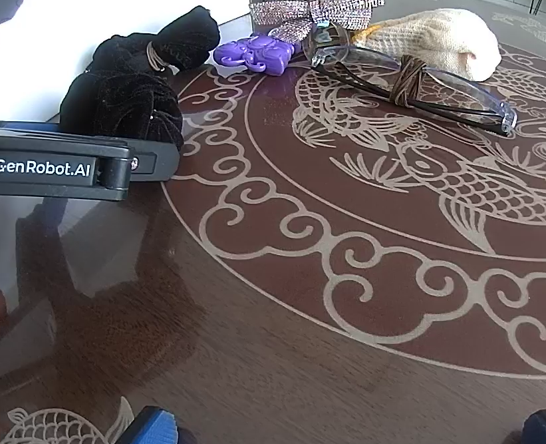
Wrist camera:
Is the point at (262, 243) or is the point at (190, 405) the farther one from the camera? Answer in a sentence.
The point at (262, 243) is deeper.

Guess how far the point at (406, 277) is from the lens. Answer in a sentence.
Its depth is about 5.6 in.

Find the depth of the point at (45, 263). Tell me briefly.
About 7.0 in.

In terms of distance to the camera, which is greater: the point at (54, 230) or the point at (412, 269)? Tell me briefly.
The point at (54, 230), by depth.

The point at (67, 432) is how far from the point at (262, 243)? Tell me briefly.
Straight line: 4.1 in.

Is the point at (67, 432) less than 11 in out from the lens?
yes

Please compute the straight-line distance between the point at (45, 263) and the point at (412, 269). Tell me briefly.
6.6 in or so.

